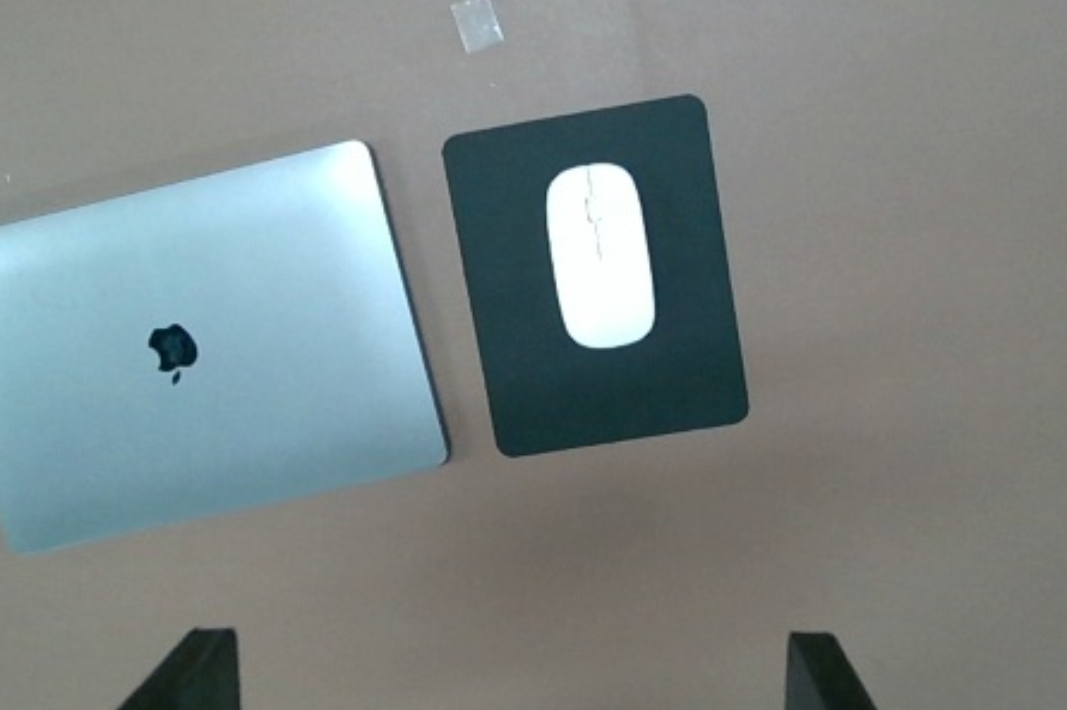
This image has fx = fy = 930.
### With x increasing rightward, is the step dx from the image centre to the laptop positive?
no

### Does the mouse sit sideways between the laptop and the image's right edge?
yes

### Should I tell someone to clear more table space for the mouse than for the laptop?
no

